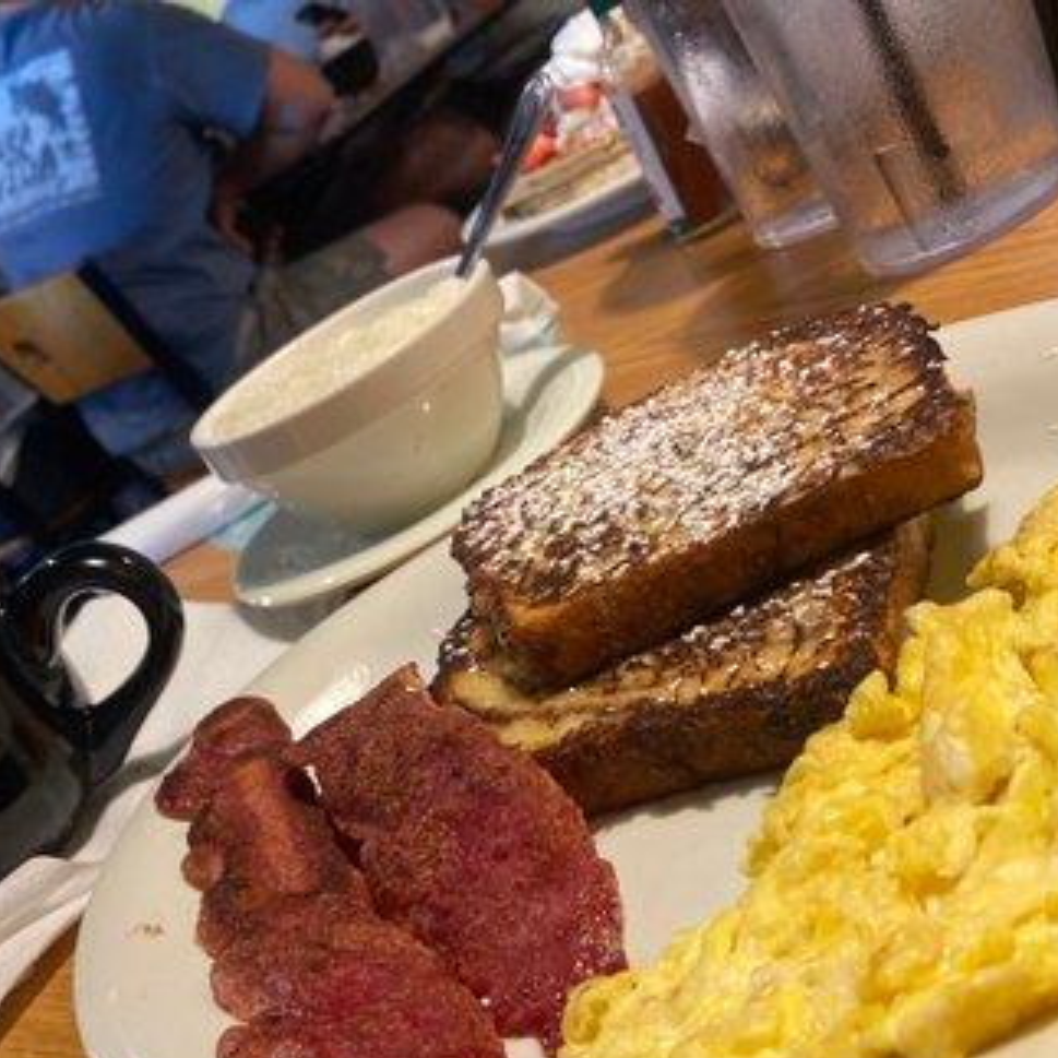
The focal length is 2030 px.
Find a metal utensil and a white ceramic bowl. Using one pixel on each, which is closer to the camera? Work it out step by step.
Metal utensil: at (506, 168), depth ≈ 71.6 cm
White ceramic bowl: at (371, 414), depth ≈ 60.5 cm
Compare the depths: 60.5 < 71.6
Answer: white ceramic bowl
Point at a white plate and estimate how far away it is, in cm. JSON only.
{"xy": [361, 558], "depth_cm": 61.7}
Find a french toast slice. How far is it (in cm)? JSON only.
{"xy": [715, 496], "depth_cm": 48.6}
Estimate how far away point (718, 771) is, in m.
0.464
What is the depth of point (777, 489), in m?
0.474
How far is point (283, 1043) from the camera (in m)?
0.424
